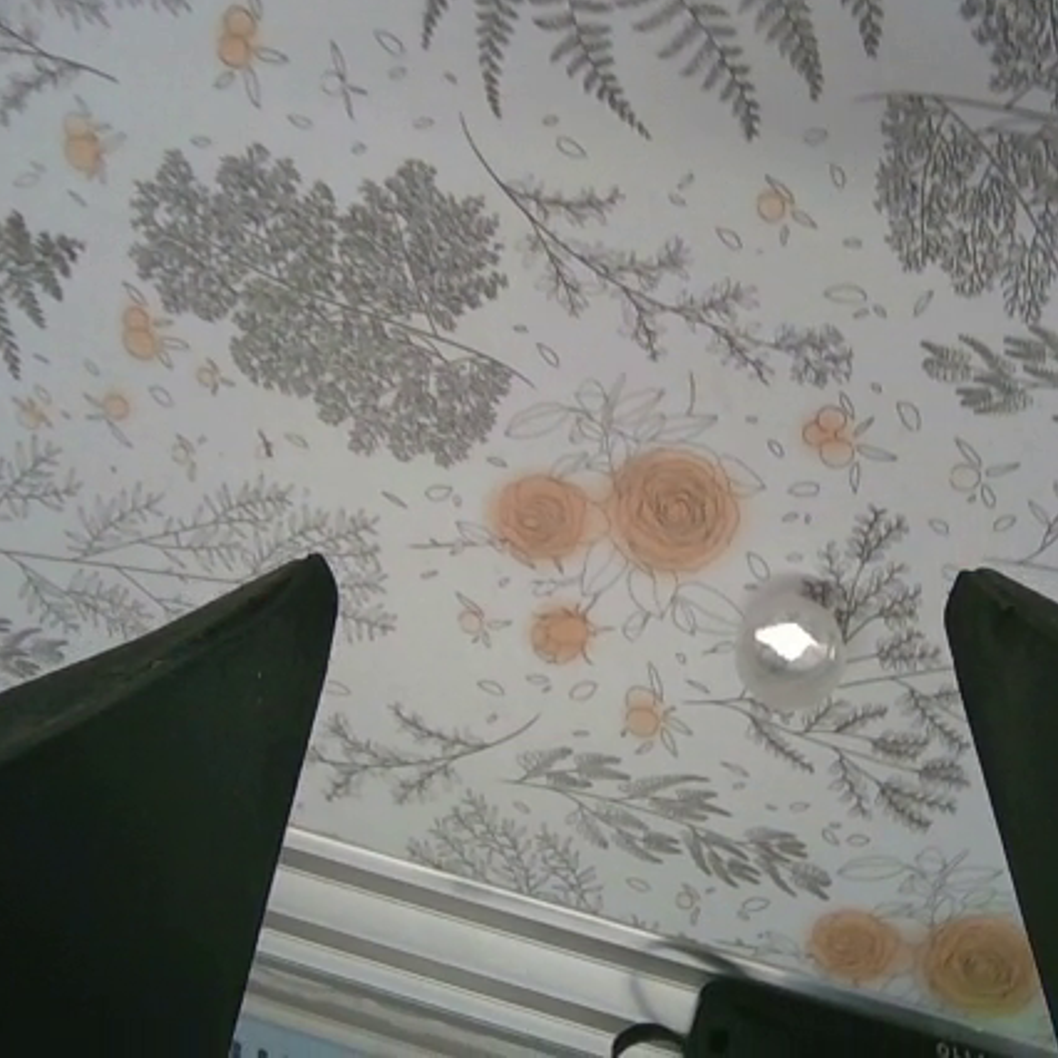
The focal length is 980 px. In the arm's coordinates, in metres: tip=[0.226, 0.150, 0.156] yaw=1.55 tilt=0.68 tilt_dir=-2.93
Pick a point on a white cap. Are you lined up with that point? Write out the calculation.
White cap: pixel (788, 642)
Spot straight below the gripper: (736, 423)
Gap right in the image ≈ 0.017 m
Gap up in the image ≈ -0.068 m
Image right, in the arm's axes = (cos(yaw), sin(yaw)) = (cos(1.55), sin(1.55)) = (0.021, 1.000)
Image up, in the arm's axes = (-sin(yaw), cos(yaw)) = (-1.000, 0.021)
Move = gap right × image right + gap up × image up = 0.017 × (0.021, 1.000) + (-0.068) × (-1.000, 0.021) = (0.068, 0.016) m
Goal = tip + move = (0.226, 0.150) + (0.068, 0.016) = (0.294, 0.166) m
Distance to move = √(0.068² + 0.016²) = 0.070 m
Lined up (within 0.02 m)? 0.070 ≥ 0.02, so no
